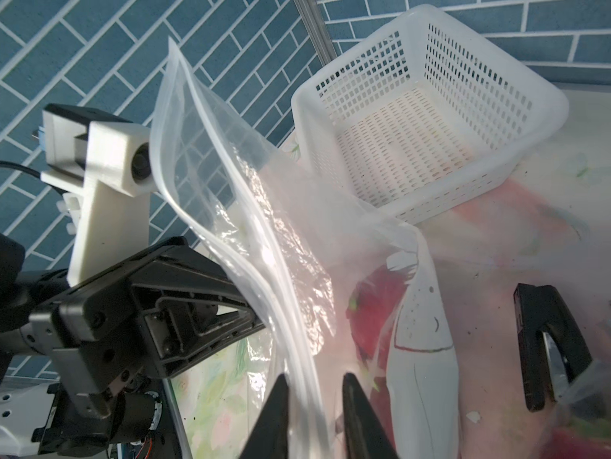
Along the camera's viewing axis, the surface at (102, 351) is 12.5cm out.
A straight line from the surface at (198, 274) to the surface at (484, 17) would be 52.7cm long.
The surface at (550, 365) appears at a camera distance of 21.6cm.
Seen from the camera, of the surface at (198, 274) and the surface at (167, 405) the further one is the surface at (167, 405).
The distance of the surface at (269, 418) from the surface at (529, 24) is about 53.8cm.
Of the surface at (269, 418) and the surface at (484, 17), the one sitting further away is the surface at (484, 17).
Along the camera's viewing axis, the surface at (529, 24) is 36.2cm out.
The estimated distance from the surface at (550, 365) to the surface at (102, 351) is 32.9cm.
